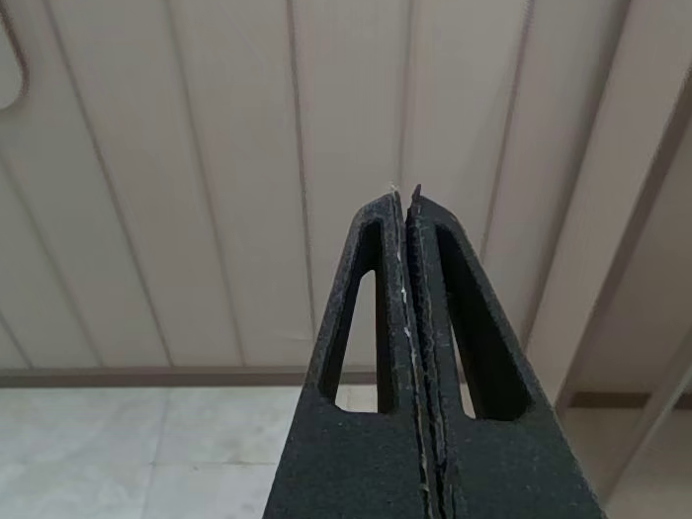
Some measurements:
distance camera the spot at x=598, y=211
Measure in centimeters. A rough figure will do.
Somewhere near 69 cm.
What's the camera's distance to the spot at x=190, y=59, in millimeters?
I'd estimate 683 mm.
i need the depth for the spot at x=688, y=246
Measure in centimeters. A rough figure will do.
About 84 cm.
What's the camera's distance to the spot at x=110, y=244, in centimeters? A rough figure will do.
Around 88 cm.
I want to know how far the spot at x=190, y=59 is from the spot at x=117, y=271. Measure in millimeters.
I'd say 365 mm.
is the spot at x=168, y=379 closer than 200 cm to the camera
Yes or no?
yes
